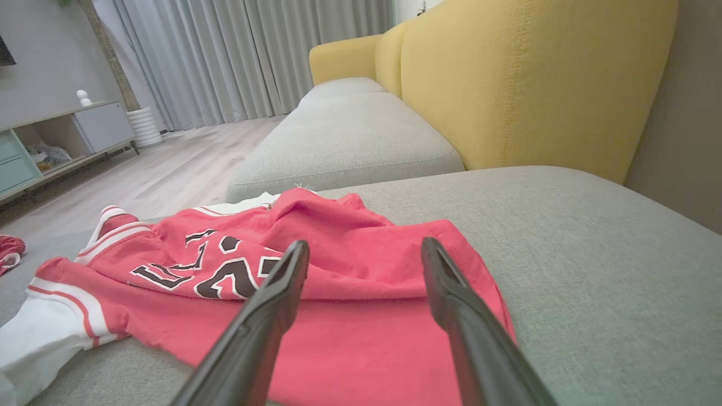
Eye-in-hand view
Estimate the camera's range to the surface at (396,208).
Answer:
around 12.8in
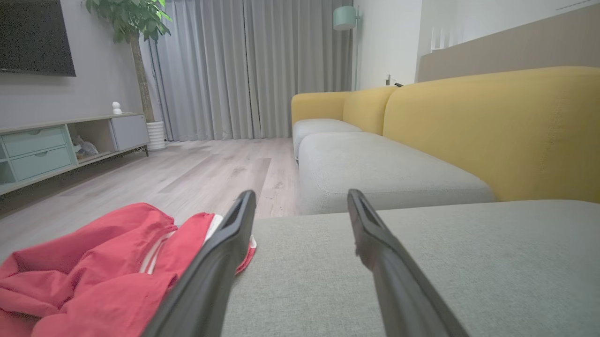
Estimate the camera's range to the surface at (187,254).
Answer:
around 10.2in
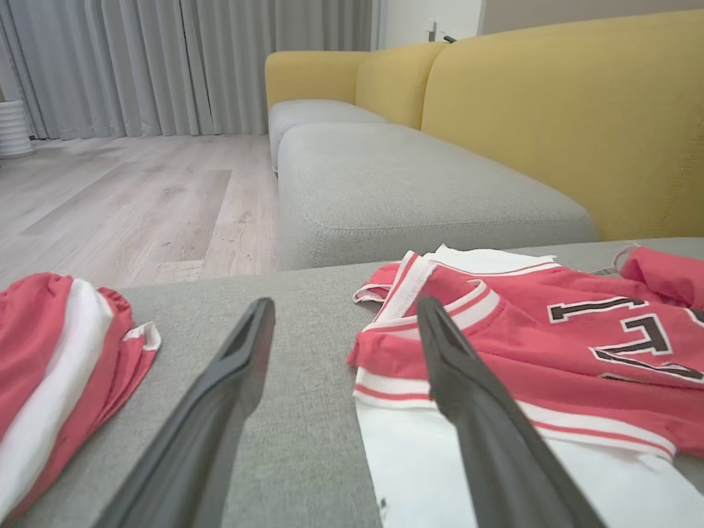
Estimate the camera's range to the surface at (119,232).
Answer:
around 51.7in
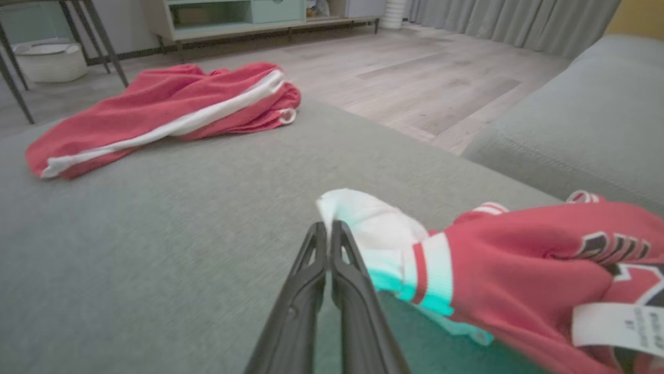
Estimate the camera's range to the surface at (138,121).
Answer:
around 10.4in
